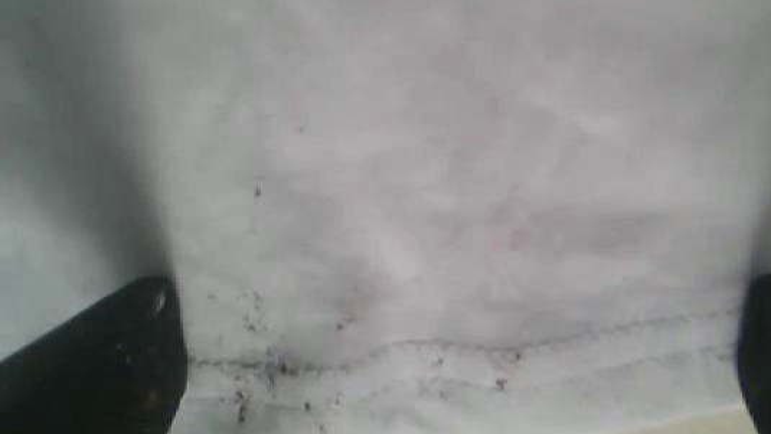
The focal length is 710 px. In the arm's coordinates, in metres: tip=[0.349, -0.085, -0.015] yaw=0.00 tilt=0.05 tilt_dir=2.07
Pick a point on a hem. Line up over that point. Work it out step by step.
Hem: at (461, 382)
Going straight down, the gripper lands at: (467, 316)
Error right in the image ≈ 0.000 m
Error up in the image ≈ -0.013 m
Image right, in the arm's axes = (cos(yaw), sin(yaw)) = (cos(0.00), sin(0.00)) = (1.000, 0.000)
Image up, in the arm's axes = (-sin(yaw), cos(yaw)) = (0.000, 1.000)
Move = error right × image right + error up × image up = 0.000 × (1.000, 0.000) + (-0.013) × (0.000, 1.000) = (0.000, -0.013) m
Goal = tip + move = (0.349, -0.085) + (0.000, -0.013) = (0.349, -0.098) m
Distance to move = √(0.000² + (-0.013)²) = 0.013 m
Lined up before the move (within 0.02 m)? 0.013 < 0.02, so yes
